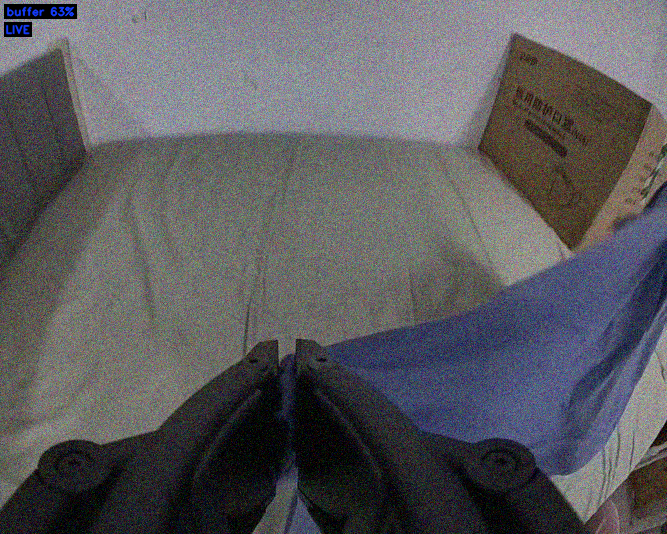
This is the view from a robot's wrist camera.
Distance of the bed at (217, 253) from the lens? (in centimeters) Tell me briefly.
Roughly 51.9 centimetres.
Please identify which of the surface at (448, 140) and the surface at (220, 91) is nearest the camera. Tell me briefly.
Looks like the surface at (220, 91).
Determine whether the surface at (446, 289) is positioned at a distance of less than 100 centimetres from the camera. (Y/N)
Y
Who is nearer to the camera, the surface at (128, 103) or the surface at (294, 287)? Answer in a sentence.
It's the surface at (294, 287).
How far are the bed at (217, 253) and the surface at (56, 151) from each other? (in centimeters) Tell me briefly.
Roughly 58.4 centimetres.
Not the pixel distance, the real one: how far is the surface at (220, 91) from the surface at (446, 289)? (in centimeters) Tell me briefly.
Approximately 80.3 centimetres.
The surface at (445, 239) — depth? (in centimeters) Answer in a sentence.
It's about 65.0 centimetres away.
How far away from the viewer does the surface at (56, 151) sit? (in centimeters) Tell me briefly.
Looks like 51.4 centimetres.
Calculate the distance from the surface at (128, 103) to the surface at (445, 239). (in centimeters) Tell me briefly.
About 97.4 centimetres, straight-line.
